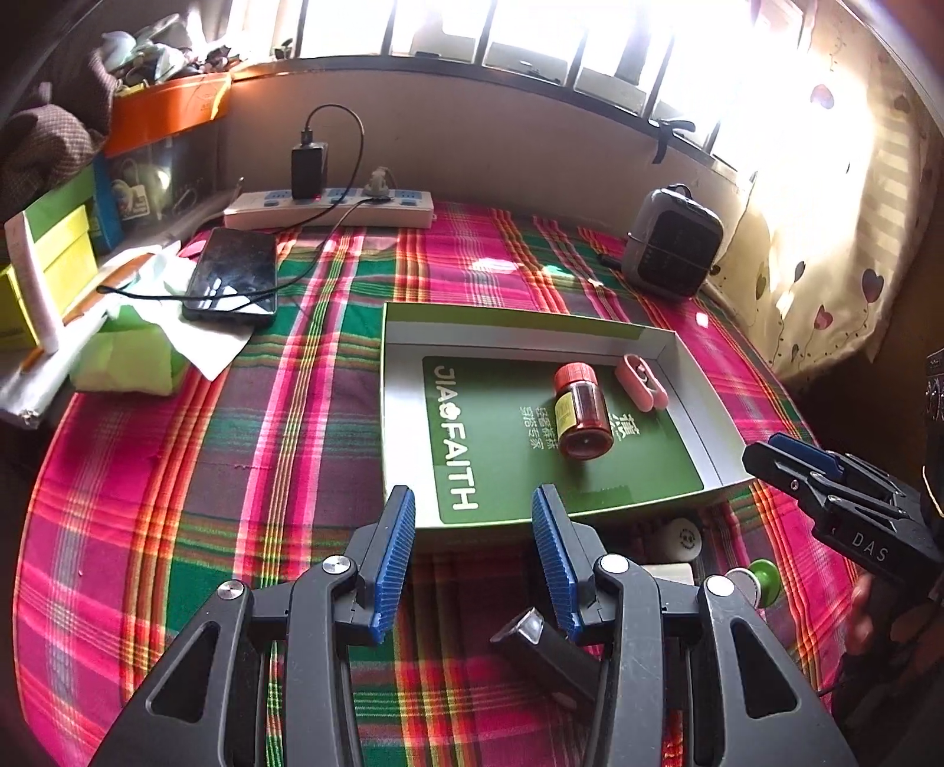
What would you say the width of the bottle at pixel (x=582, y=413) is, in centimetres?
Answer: 3.0 centimetres.
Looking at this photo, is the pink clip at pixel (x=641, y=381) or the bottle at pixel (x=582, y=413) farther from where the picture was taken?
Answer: The pink clip.
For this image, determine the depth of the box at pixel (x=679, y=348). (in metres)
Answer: 0.271 metres.
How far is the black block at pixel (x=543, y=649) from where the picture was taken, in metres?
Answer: 0.115 metres.
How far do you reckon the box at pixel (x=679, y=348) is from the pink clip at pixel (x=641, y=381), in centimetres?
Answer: 6.5 centimetres.
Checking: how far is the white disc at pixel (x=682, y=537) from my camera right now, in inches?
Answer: 6.6 inches.
